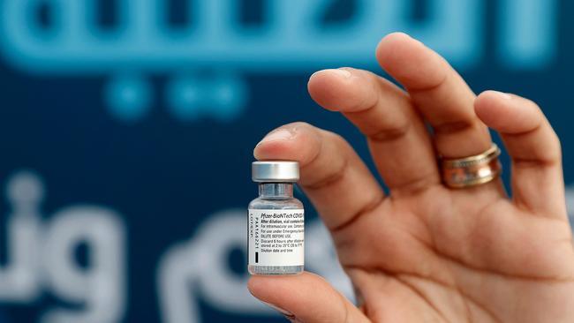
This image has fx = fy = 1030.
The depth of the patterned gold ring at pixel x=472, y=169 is 34.9cm.
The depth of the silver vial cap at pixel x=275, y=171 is 31.2cm.
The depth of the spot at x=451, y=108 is 34.4cm.
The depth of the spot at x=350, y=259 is 36.7cm.
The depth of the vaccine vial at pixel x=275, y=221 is 31.2cm.
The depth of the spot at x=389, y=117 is 34.6cm.
